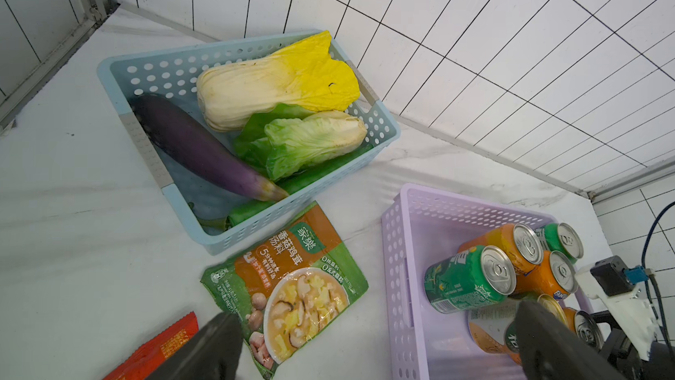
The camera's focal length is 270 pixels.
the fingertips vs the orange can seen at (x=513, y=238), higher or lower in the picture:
Lower.
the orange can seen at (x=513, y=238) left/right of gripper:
Right.
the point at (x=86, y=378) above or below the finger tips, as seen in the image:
Below.
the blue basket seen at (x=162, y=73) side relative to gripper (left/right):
Left.
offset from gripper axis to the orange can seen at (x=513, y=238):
Right 20.3 cm, down 16.2 cm.
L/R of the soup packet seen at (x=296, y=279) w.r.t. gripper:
Left.
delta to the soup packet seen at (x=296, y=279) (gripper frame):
Left 7.8 cm, down 17.0 cm, forward 16.9 cm.
